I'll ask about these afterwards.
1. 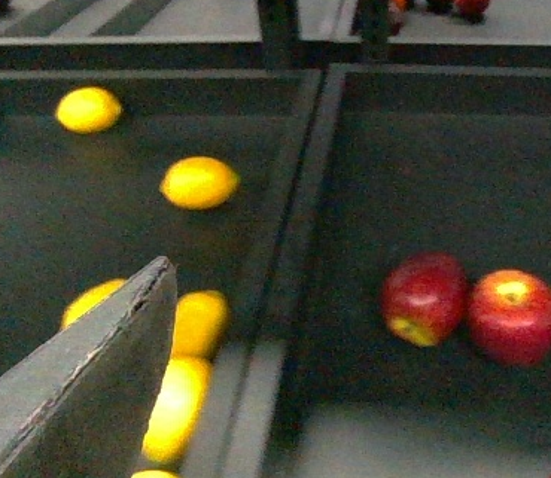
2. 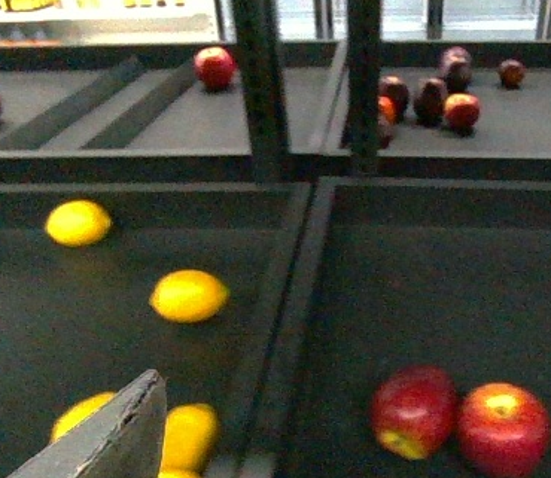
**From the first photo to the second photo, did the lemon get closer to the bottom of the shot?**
Yes

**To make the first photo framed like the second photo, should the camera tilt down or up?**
Up

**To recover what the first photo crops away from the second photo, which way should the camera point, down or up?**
Up

